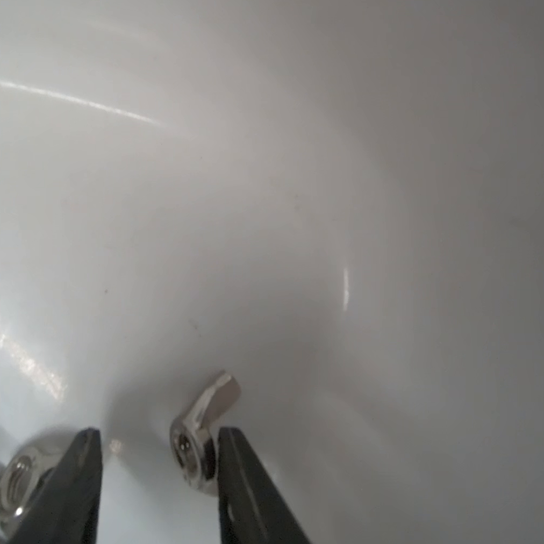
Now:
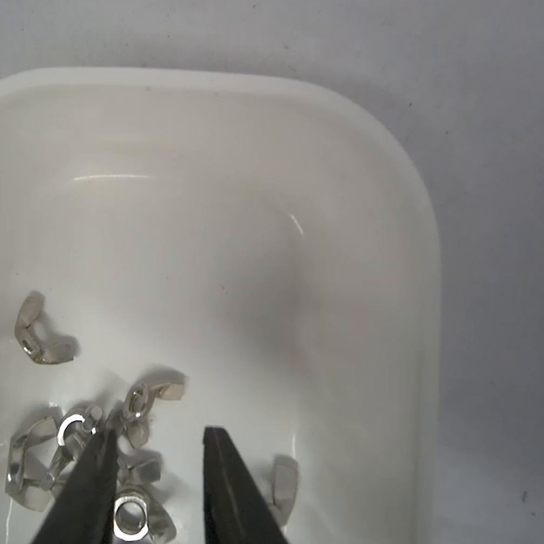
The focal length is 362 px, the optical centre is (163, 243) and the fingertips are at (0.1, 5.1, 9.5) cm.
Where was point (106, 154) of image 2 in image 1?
[30, 43]
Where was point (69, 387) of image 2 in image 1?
out of view
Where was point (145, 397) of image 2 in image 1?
[35, 476]
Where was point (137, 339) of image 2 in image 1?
[43, 376]
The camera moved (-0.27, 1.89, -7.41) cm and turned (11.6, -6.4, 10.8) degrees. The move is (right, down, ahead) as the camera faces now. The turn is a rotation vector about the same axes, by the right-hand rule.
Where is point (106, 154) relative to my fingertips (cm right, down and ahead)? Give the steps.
Same point in image 1: (30, 43)
Lens distortion: small
With the camera's turn undone = (30, 43) rotated by (-11.6, 6.4, -10.8) degrees = (58, 156)
Disparity in x = 58 - 106 = -48 px
Pixels from centre = 58 - 163 = -105 px
Depth = (focal length * move right - pixels from centre * move ahead) / disparity = (362 * (-0.27) - (-105) * (-7.41)) / (-48) = (-97.74 - 778.05) / (-48) = -875.79 / (-48) = 18.2 cm
Right of the camera: about -2.8 cm
Down from the camera: about -4.2 cm
Offset = (right, down, depth) - fingertips = (-2.8, -4.2, 18.2) - (0.1, 5.1, 9.5) = (-2.9, -9.3, 8.7) cm
Is that point where the fingertips would close? no
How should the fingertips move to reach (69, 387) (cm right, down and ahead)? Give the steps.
Same point in image 1: out of view, so can't triangulate
Estimated depth: about 17.1 cm
Right of the camera: about -4.4 cm
Down from the camera: about 6.4 cm
Offset = (right, down, depth) - fingertips = (-4.4, 6.4, 17.1) - (0.1, 5.1, 9.5) = (-4.5, 1.3, 7.6) cm
Is that point where the fingertips would close? no
